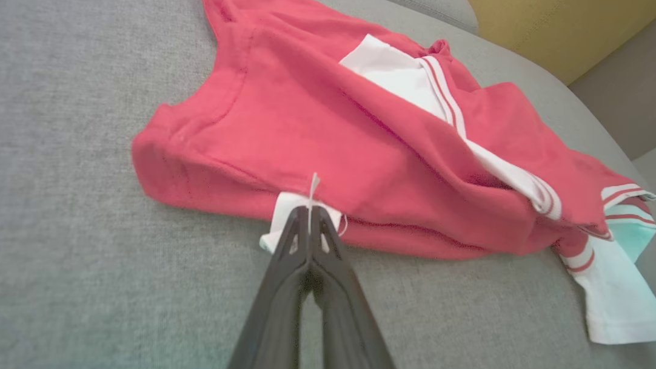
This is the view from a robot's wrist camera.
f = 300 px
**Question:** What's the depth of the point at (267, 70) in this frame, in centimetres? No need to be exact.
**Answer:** ~14cm

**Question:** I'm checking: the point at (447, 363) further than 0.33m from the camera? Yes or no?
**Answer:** No

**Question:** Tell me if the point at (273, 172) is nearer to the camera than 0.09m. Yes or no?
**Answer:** No

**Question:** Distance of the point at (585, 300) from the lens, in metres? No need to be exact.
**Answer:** ~0.21m

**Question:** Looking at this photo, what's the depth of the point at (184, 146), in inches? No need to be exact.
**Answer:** ~4in

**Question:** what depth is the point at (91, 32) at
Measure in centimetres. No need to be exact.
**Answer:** ~14cm

